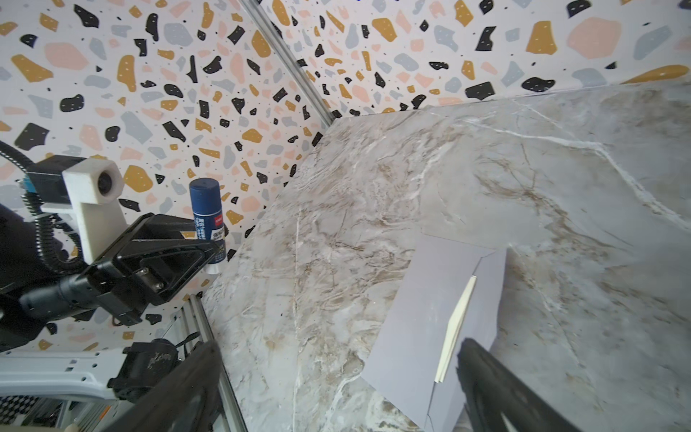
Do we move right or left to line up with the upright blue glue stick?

left

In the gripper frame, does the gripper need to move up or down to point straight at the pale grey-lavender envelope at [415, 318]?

down

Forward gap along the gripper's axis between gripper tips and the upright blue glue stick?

14.8 cm

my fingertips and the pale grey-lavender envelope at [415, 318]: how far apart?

27.6 cm

